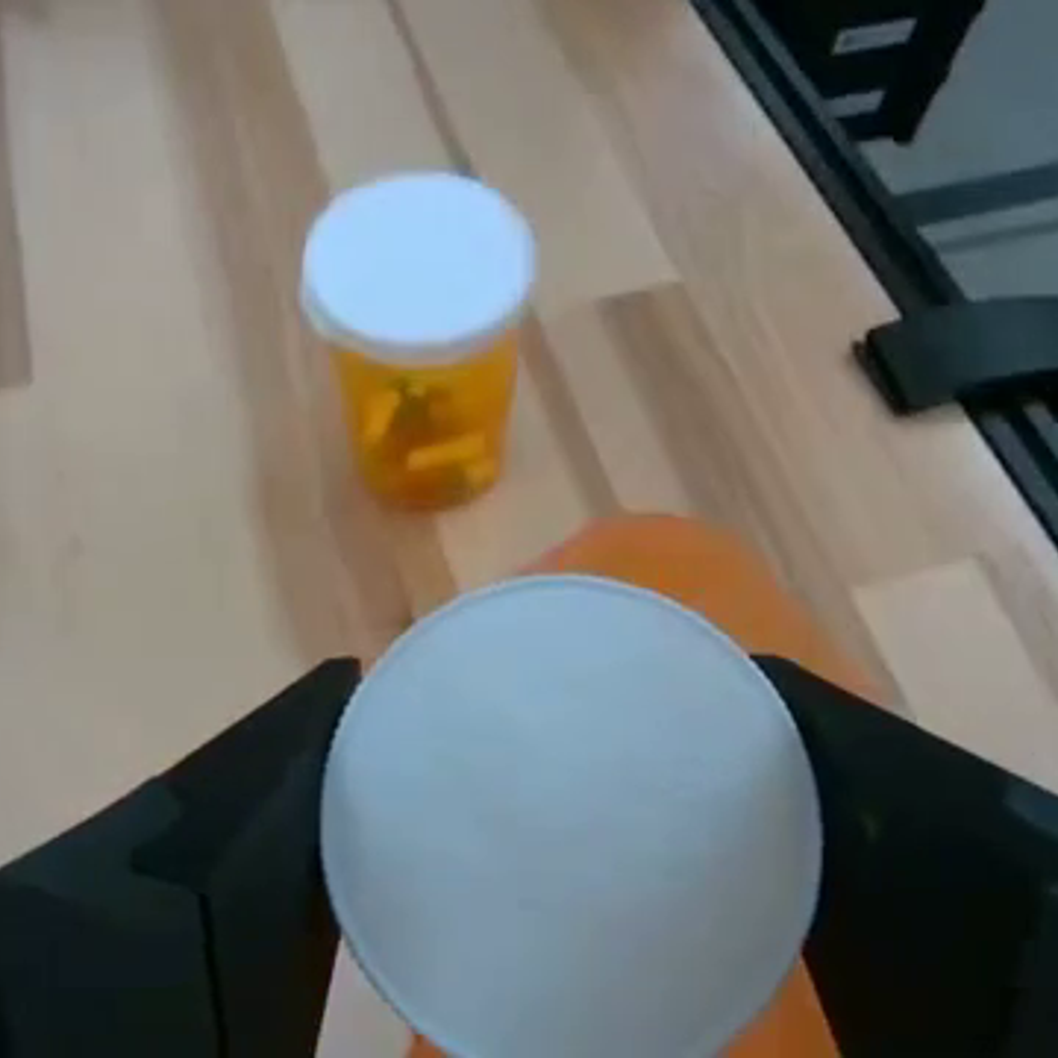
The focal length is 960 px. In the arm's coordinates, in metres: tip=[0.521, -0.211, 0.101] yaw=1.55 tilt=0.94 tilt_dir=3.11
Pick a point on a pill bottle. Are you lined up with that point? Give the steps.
Pill bottle: pixel (577, 809)
Where the gripper would land, going straight down: (565, 705)
Gap right in the image ≈ -0.001 m
Gap up in the image ≈ -0.017 m
Image right, in the arm's axes = (cos(yaw), sin(yaw)) = (cos(1.55), sin(1.55)) = (0.021, 1.000)
Image up, in the arm's axes = (-sin(yaw), cos(yaw)) = (-1.000, 0.021)
Move = gap right × image right + gap up × image up = -0.001 × (0.021, 1.000) + (-0.017) × (-1.000, 0.021) = (0.017, -0.001) m
New position = tip + move = (0.521, -0.211) + (0.017, -0.001) = (0.538, -0.212) m
Length of the move = √(0.017² + (-0.001)²) = 0.017 m
Lined up (within 0.02 m)? 0.017 < 0.02, so yes
